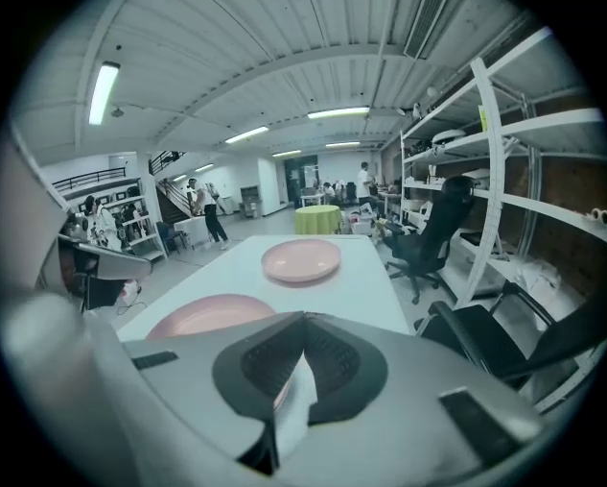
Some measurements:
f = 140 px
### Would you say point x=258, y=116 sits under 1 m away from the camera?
No

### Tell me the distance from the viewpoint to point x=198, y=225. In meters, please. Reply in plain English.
It's roughly 3.06 m from the lens.

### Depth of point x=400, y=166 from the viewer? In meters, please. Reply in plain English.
Roughly 2.82 m.

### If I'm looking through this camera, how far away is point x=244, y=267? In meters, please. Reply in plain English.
Close to 0.47 m.

